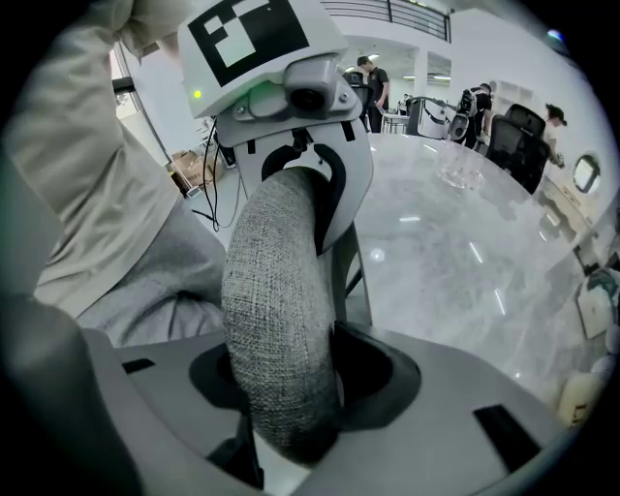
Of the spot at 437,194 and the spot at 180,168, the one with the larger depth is the spot at 180,168.
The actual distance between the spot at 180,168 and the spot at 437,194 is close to 342.8 centimeters.
